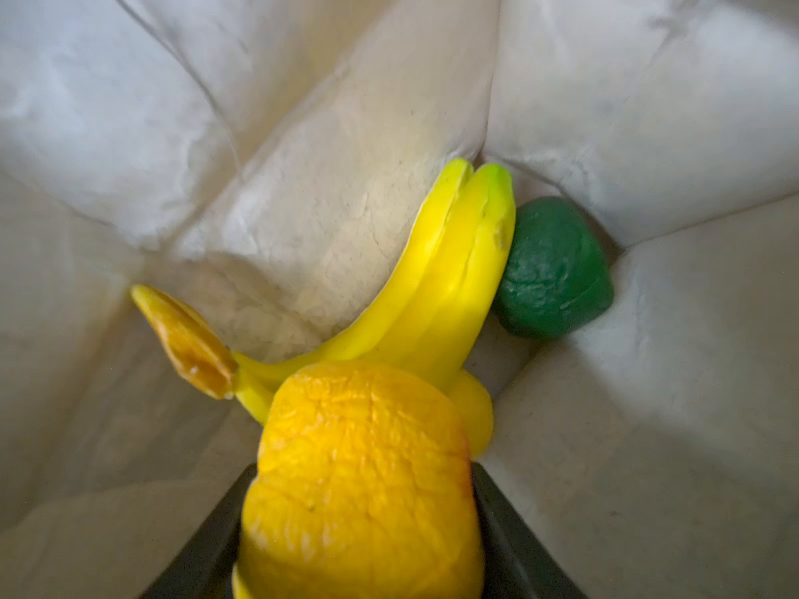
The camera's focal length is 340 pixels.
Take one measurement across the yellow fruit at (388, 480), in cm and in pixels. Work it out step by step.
True span ≈ 4.6 cm
Endpoints: (255, 480), (470, 480)
Apparent span = 470 - 255 = 215 px
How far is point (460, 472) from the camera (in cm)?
7.3
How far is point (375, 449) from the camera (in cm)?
7.0
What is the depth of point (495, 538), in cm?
6.3
